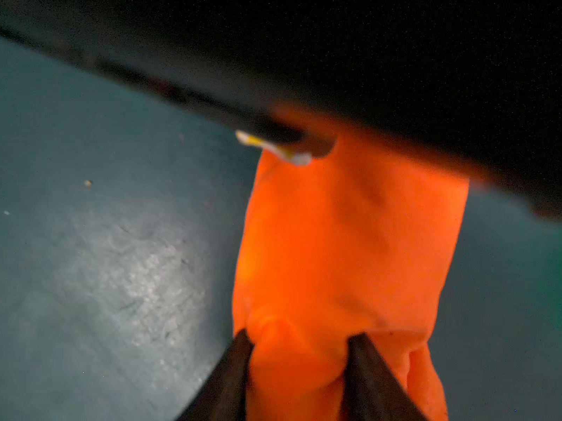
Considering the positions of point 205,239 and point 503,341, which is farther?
point 503,341

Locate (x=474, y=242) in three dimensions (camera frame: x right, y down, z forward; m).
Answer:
(0.137, 0.021, 0.161)

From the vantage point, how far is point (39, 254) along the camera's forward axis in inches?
4.30

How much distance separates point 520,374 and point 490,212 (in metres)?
0.12

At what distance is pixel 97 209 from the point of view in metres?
0.11

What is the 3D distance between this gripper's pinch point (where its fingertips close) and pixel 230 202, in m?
0.07

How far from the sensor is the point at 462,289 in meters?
0.16

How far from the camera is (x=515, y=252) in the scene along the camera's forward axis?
0.17 meters

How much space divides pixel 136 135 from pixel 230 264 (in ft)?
0.25

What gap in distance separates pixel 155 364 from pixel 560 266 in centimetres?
29.3

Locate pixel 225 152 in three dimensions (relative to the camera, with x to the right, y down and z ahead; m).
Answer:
(-0.029, -0.029, 0.126)

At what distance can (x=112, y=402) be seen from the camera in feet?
0.38

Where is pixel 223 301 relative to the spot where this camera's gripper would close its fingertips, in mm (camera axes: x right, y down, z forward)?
(-34, -6, 30)

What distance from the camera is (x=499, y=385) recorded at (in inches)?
6.48

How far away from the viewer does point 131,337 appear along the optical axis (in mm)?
116

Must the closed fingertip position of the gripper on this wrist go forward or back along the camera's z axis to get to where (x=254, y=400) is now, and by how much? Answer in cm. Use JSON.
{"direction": "back", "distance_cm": 2.3}

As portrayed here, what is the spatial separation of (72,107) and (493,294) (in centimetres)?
27.4

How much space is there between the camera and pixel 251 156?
129 millimetres

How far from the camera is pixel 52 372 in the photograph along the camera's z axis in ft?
0.36

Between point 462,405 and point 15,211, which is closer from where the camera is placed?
point 15,211

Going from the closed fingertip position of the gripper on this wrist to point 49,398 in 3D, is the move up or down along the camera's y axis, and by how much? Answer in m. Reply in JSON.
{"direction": "down", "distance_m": 0.028}

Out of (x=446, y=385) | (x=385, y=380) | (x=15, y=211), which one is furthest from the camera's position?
(x=446, y=385)

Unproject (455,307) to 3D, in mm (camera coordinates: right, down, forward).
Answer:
(119, 62, 157)

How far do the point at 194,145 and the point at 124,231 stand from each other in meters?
0.05

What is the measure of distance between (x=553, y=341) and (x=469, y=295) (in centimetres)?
9.4

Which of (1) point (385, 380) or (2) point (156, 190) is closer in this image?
(1) point (385, 380)

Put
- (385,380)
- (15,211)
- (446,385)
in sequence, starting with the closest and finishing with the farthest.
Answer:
(385,380)
(15,211)
(446,385)
